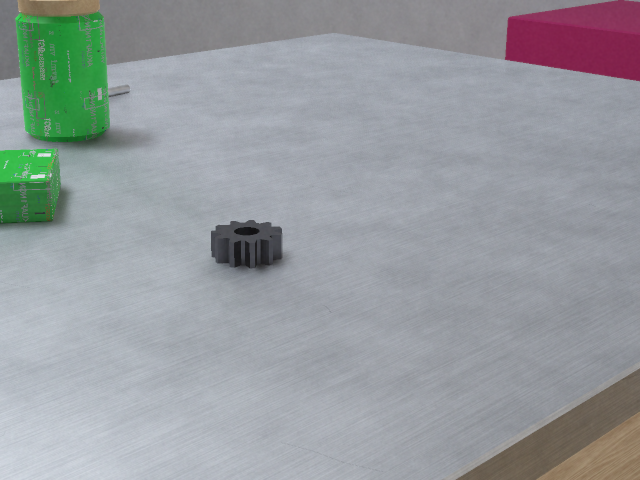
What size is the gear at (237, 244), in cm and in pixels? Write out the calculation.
Physical size ~ 4.3 cm
Edge pixels: (211, 244), (281, 244)
Size in pixels = 281 - 211 = 70 px
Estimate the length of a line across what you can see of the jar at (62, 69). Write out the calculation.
Physical size ~ 7.2 cm
Edge pixels: (20, 72), (106, 67)
Size in pixels = sqrt((106 - 20)**2 + (72 - 67)**2) = 86 px
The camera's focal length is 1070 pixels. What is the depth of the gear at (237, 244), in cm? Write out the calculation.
Depth = focal length * physical size / size in pixels = 1070 * 4.3 / 70 = 65.7 cm
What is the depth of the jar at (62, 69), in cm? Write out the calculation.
Depth = focal length * physical size / size in pixels = 1070 * 7.2 / 86 = 89.6 cm
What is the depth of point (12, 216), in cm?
71.7
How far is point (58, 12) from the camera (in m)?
0.887
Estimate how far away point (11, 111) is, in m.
1.037
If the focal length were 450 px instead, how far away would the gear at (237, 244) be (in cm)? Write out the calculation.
Depth = focal length * physical size / size in pixels = 450 * 4.3 / 70 = 27.6 cm
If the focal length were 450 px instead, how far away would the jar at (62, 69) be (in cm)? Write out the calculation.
Depth = focal length * physical size / size in pixels = 450 * 7.2 / 86 = 37.7 cm
